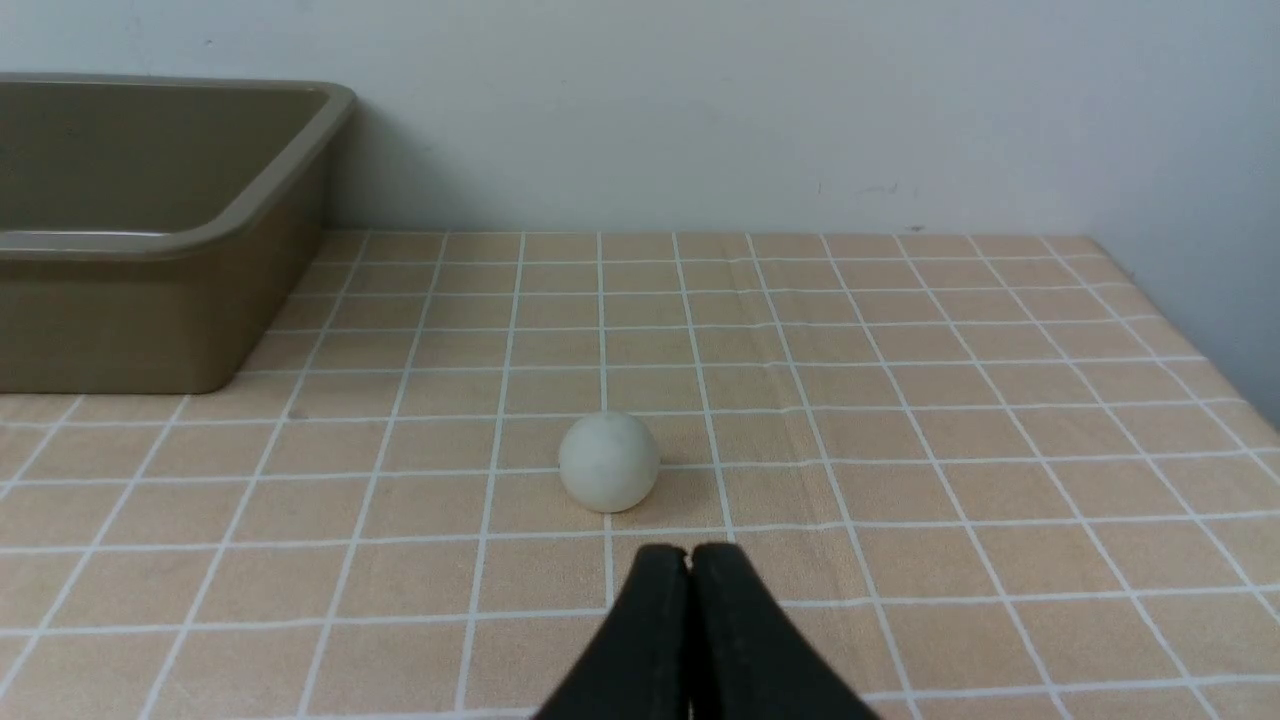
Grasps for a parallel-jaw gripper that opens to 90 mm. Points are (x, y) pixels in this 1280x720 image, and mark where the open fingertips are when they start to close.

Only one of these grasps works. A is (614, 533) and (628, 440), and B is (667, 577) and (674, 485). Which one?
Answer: A

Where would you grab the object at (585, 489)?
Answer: [[506, 486], [708, 476]]

